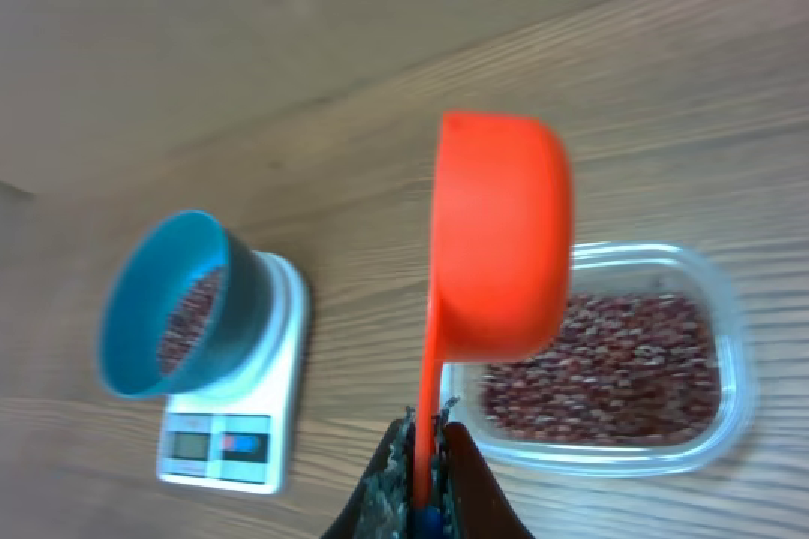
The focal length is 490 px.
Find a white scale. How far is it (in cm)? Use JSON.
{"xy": [228, 419], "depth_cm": 43.7}
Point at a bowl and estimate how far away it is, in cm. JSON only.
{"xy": [189, 246], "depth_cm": 47.6}
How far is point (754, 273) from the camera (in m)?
0.30
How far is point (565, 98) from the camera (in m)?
0.42
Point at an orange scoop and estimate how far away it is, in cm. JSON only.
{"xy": [501, 225], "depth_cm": 9.6}
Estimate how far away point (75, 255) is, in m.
0.77
